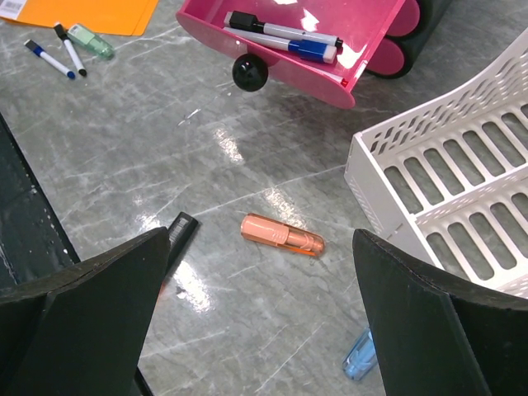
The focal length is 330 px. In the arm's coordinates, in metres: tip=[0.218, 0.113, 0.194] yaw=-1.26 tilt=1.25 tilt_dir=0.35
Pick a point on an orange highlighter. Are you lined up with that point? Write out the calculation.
Orange highlighter: pixel (257, 228)
Going straight down, the gripper lands at: (290, 282)
Offset right in the image ≈ -0.031 m
Offset up in the image ≈ 0.052 m
Image right, in the arm's axes = (cos(yaw), sin(yaw)) = (cos(-1.26), sin(-1.26)) = (0.306, -0.952)
Image up, in the arm's axes = (-sin(yaw), cos(yaw)) = (0.952, 0.306)
Move = offset right × image right + offset up × image up = -0.031 × (0.306, -0.952) + 0.052 × (0.952, 0.306) = (0.040, 0.045) m
New position = tip + move = (0.218, 0.113) + (0.040, 0.045) = (0.258, 0.158) m
Length of the move = √(0.040² + 0.045²) = 0.060 m
Lined up (within 0.02 m)? 0.060 ≥ 0.02, so no
